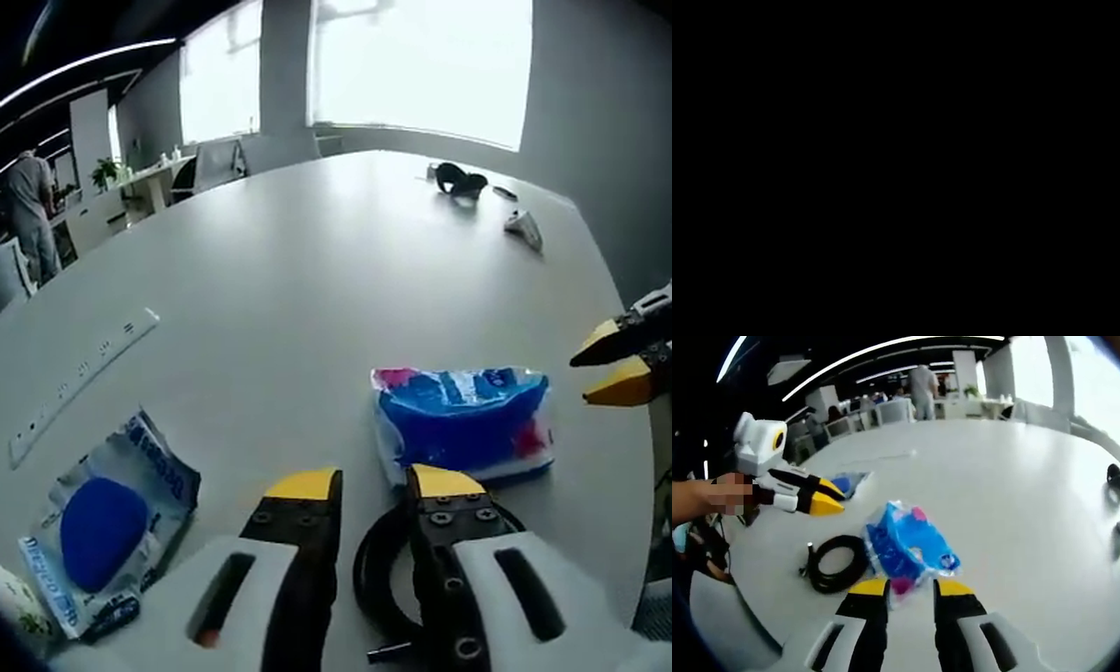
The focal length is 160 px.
### What distance separates the person at (923, 388) from the camera? (Unit: inches) A rough figure will do.
around 80 in

### Please tell me the depth of the surface at (902, 597) as seen from the camera. (Unit: inches) A rough figure will do.
around 6 in

### depth check: the surface at (979, 382) beyond the surface at (992, 488)? True or false?
true

### How much further from the lens than the surface at (954, 557) is the surface at (908, 474)? (Unit: inches) A rough figure will do.
around 8 in

### If I'm looking through this camera, how far away is the surface at (960, 462)? (Unit: inches) A rough figure will do.
around 15 in

